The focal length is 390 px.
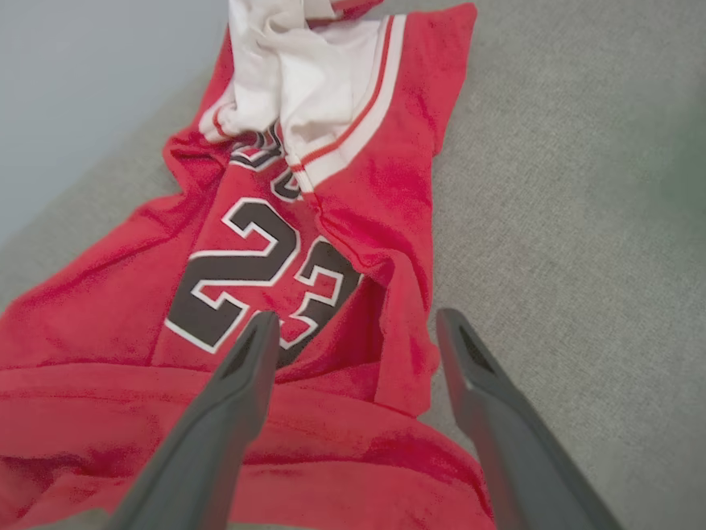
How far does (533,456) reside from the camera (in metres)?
0.064

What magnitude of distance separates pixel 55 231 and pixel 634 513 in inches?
14.30

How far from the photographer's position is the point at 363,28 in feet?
0.856

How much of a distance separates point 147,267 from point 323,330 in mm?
105

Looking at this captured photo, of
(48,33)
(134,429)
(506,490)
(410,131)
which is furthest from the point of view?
(48,33)

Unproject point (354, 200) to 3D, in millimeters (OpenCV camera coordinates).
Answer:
(1, -31, 193)

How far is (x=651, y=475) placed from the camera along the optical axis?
0.612 ft

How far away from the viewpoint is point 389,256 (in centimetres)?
17.6

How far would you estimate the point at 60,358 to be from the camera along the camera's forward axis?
0.632 feet

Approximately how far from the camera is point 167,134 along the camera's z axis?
271mm

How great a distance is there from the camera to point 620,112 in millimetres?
257

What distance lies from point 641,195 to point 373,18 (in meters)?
0.222

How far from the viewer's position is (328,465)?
0.138 metres

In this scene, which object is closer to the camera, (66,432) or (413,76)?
(66,432)

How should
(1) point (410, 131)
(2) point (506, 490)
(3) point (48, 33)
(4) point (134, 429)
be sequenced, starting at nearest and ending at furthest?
(2) point (506, 490), (4) point (134, 429), (1) point (410, 131), (3) point (48, 33)

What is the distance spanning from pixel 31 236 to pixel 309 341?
201 millimetres

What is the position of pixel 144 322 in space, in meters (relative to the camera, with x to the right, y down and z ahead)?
(-0.106, 0.029, 0.201)

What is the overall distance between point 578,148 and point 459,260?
11.4cm

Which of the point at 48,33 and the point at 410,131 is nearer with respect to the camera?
the point at 410,131

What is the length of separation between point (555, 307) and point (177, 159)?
23.0 centimetres

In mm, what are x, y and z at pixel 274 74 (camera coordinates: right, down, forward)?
(-43, -106, 224)

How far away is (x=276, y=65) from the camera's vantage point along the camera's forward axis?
22.4 cm

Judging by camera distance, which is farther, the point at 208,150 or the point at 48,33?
the point at 48,33
